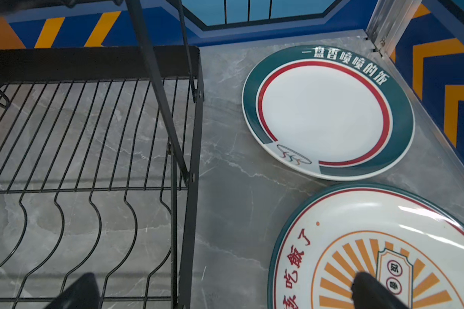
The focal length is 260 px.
The teal-rimmed plate seen at (329,111) is at a depth of 33 centimeters.
The orange sunburst plate seen at (422,234) appears at a camera distance of 24 centimeters.
The teal-rimmed plate seen at (329,111) is approximately 20 centimeters in width.
The teal-rimmed plate seen at (329,111) lies at a distance from the orange sunburst plate seen at (422,234) of about 16 centimeters.
